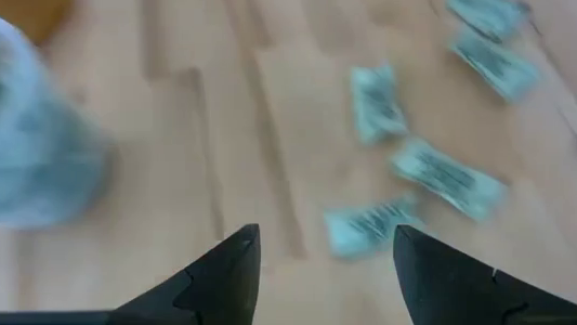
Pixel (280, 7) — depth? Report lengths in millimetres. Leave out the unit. 275
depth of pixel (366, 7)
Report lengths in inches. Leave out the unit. 10.3
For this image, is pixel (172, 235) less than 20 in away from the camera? yes
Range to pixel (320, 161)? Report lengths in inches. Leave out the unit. 8.4
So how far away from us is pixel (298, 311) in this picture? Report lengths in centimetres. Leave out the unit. 17.8
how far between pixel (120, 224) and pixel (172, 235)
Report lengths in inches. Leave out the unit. 1.4
